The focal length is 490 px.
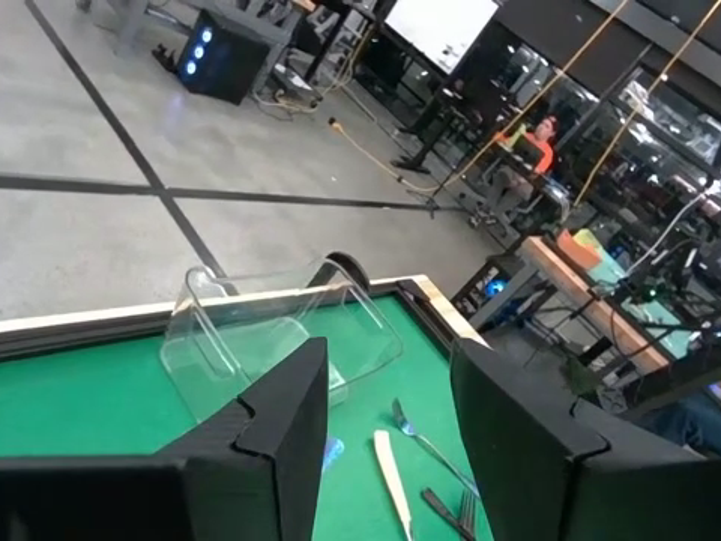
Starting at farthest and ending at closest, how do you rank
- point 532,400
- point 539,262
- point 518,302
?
point 518,302 → point 539,262 → point 532,400

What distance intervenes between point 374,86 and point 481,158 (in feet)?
5.68

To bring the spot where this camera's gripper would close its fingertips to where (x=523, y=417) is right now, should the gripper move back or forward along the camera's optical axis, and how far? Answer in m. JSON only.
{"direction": "back", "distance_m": 0.038}

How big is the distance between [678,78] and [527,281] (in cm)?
335.8

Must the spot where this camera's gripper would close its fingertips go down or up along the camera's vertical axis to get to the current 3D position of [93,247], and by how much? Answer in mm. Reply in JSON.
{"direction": "up", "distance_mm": 106}

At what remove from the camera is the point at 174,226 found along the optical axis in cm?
212.8

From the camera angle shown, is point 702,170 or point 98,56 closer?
point 98,56

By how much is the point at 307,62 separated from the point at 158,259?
3580mm

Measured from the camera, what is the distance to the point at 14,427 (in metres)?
0.38

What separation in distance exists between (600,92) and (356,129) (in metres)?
2.33

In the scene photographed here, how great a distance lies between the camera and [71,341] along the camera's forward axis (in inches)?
17.66

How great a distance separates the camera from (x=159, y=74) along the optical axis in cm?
319.0

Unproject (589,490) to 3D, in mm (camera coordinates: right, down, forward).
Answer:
(27, 26, 57)

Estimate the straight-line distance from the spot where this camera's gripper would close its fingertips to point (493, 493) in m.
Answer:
0.04

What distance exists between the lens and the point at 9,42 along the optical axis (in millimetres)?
2413

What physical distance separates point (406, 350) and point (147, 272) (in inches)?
53.19

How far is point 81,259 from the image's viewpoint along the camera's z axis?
5.506 feet

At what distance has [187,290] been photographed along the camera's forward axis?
1.552 ft

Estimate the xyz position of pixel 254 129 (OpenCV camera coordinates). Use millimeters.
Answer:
(-758, -1003, 3458)

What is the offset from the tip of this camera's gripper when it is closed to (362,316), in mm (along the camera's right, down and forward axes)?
(-4, 49, 626)

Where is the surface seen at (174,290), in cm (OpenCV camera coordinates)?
(-71.1, 7.8, 183.9)

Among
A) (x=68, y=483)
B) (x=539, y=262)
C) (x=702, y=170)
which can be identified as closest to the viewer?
(x=68, y=483)

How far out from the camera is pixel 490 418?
0.277ft

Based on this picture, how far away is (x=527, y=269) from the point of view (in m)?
2.25

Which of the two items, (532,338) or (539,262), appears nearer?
(539,262)

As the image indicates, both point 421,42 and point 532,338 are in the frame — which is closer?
point 532,338

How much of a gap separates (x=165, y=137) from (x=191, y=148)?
0.15m
